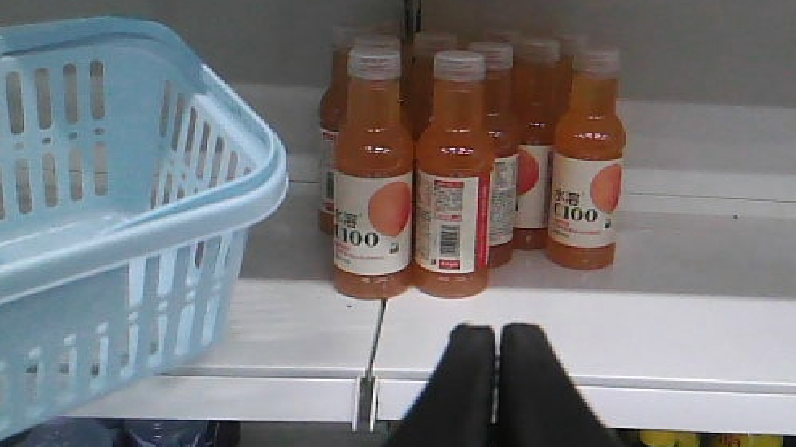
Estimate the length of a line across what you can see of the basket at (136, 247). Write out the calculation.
Actual size ≈ 23.7 cm
Opposite edges: (136, 21), (136, 378)
Apparent size = 378 − 21 = 357 px
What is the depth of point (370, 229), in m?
0.628
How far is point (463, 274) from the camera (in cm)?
65.2
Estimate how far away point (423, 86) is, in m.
0.680
